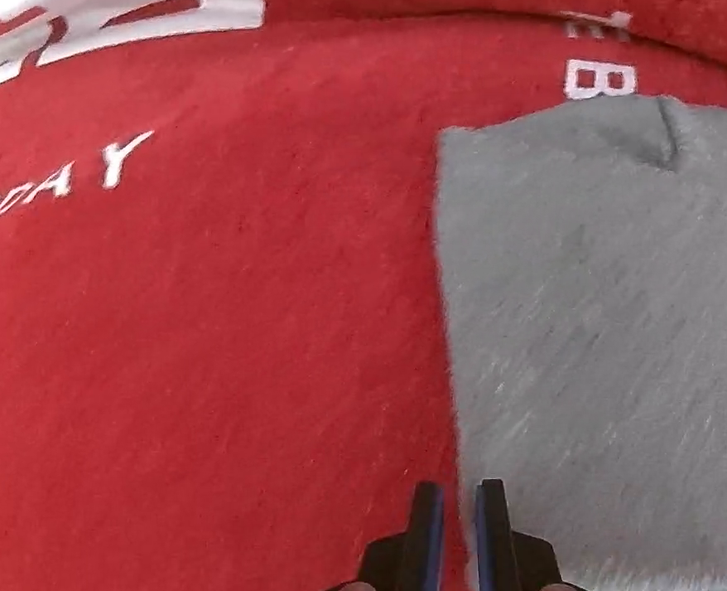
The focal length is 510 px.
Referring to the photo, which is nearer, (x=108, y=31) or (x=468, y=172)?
(x=468, y=172)

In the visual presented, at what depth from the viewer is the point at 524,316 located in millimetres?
165

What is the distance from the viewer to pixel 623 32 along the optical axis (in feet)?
0.700

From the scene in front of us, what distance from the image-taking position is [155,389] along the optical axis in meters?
0.185

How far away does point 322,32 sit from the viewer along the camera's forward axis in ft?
0.816

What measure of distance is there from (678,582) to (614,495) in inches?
1.45

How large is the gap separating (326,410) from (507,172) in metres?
0.111

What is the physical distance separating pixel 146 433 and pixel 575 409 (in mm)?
153

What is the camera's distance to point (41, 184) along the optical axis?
246 mm

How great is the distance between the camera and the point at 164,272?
20.6 cm

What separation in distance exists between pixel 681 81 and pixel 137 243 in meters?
0.266

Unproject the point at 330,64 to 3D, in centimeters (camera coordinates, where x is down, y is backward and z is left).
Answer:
(-11.2, -23.2, 1.9)

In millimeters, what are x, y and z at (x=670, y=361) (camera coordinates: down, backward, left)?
(20, -148, -101)

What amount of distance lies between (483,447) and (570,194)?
0.332ft

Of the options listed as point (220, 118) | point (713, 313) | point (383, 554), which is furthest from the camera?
point (220, 118)

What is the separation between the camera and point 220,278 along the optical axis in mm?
200

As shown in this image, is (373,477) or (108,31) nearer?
(373,477)

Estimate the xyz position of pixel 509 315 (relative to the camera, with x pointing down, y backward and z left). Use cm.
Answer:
(0.6, -16.6, -4.8)

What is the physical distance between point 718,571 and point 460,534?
0.086 meters

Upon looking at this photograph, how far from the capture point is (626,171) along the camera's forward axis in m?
0.180

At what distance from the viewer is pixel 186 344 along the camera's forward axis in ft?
0.629

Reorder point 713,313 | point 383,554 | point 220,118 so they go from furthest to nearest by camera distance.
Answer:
point 220,118 > point 713,313 > point 383,554
